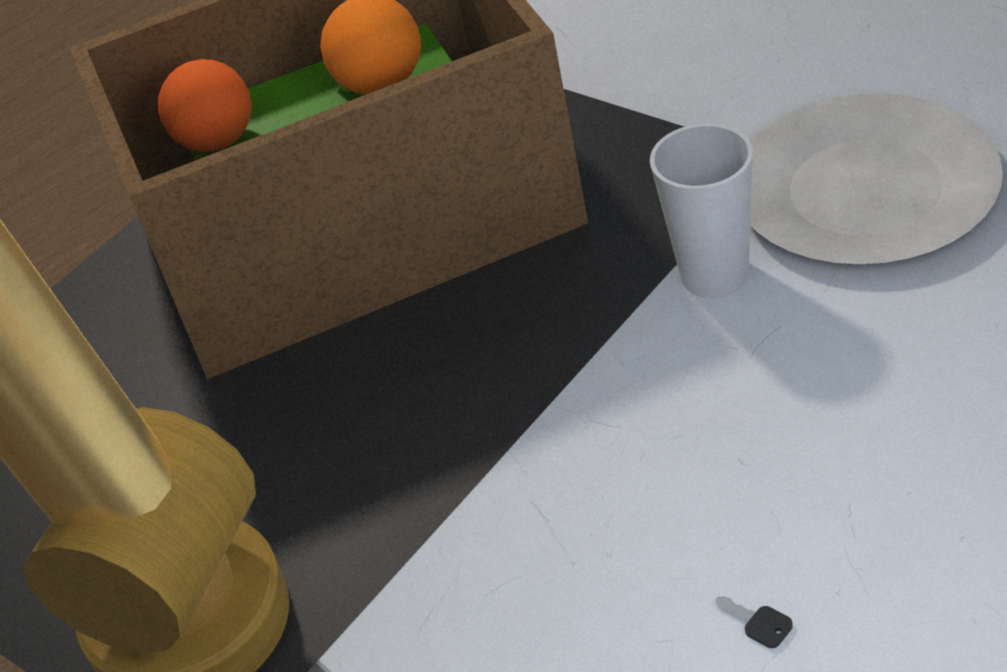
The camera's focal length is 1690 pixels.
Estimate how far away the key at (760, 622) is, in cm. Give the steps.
Actual span ≈ 4.7 cm
Edge pixels: (716, 599), (786, 636)
Span in the image = sqrt((786 - 716)^2 + (636 - 599)^2) = 79 px
Depth = focal length * actual span / span in the image = 1690 * 4.7 / 79 = 100.5 cm
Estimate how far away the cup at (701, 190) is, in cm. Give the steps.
Actual span ≈ 11.9 cm
Edge pixels: (701, 123), (701, 296)
Span in the image = 296 - 123 = 173 px
Depth = focal length * actual span / span in the image = 1690 * 11.9 / 173 = 116.2 cm
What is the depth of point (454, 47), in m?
1.339
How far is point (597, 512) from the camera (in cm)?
105.2
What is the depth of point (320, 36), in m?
1.286
